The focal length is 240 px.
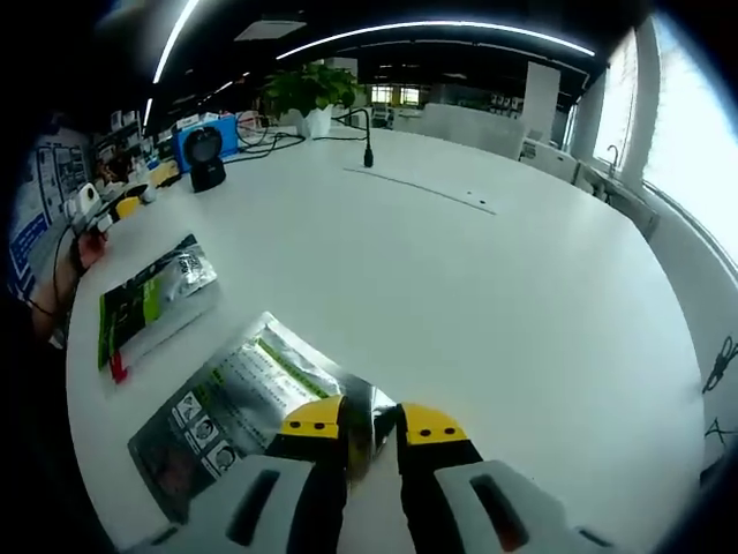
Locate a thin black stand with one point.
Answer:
(369, 141)

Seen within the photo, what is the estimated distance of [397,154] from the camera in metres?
0.530

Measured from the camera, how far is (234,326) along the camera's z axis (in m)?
0.155

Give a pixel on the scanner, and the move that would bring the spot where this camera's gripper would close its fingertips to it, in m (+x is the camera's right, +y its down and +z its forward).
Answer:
(206, 157), offset (-0.365, -0.311, 0.218)

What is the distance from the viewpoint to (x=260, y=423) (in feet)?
0.333

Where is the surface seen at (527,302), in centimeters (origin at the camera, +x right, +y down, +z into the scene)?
(12.6, 1.6, 18.7)

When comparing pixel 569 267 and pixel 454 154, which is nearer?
pixel 569 267

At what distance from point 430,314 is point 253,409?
0.440 ft

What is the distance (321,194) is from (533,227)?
0.309 m

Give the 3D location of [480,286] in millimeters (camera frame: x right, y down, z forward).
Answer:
(84, 2, 199)

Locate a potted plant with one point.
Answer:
(302,89)

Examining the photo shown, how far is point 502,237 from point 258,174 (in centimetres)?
45.8

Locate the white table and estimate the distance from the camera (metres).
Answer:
(483,299), 0.189 metres

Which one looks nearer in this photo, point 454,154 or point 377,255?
point 377,255

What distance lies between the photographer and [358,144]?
0.608 metres

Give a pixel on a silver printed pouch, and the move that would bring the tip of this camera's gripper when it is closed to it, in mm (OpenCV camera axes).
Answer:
[236, 398], offset (-94, 9, -18)

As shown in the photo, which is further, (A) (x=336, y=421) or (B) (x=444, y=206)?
(B) (x=444, y=206)

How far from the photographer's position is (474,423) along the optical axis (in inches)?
4.61

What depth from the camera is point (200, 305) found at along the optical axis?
16.0 centimetres

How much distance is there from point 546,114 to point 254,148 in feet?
16.966

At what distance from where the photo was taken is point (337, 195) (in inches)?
12.75

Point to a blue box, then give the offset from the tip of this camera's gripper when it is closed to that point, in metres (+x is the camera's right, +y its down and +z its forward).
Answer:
(227,134), offset (-0.526, -0.553, 0.445)

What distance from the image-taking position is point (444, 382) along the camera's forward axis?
137 mm
